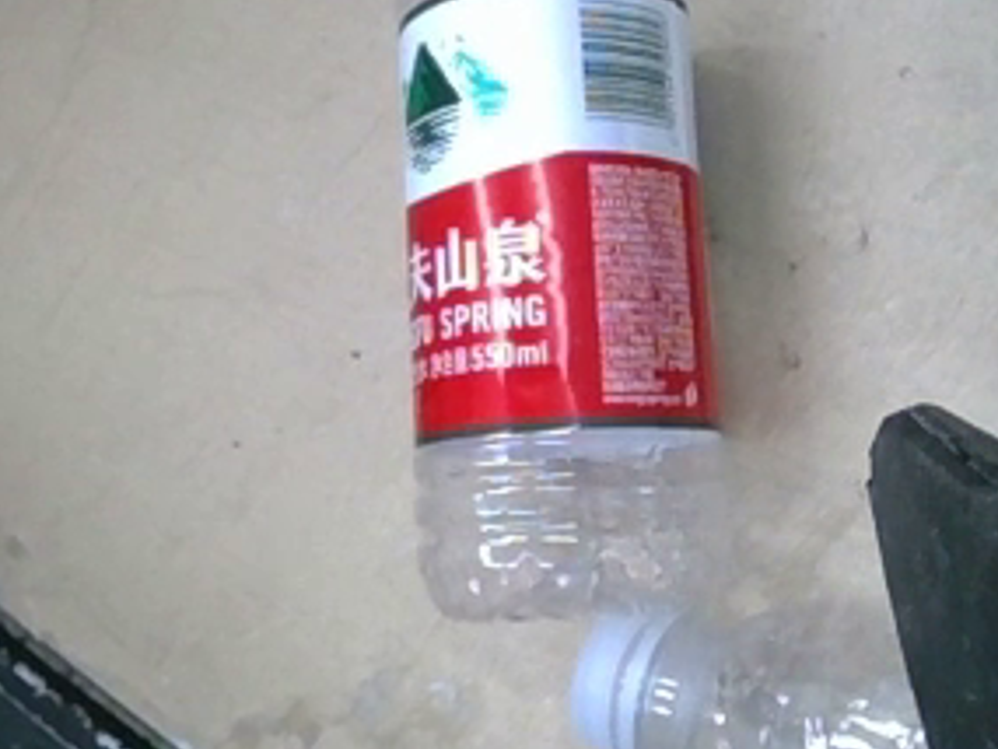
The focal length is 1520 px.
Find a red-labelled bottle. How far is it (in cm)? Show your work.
Pixel: (548, 96)
Endpoints: (403, 109), (690, 96)
Apparent size = √((690 - 403)² + (109 - 96)²) = 287 px
Physical size ≈ 5.8 cm
Depth = focal length × physical size / apparent size = 1520 × 5.8 / 287 = 30.7 cm
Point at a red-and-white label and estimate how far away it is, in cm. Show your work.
Pixel: (558, 236)
Endpoints: (409, 211), (699, 197)
Apparent size = √((699 - 409)² + (211 - 197)²) = 290 px
Physical size ≈ 5.8 cm
Depth = focal length × physical size / apparent size = 1520 × 5.8 / 290 = 30.4 cm
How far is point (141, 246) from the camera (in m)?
0.436
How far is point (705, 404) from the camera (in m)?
0.296
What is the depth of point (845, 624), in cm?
30.9
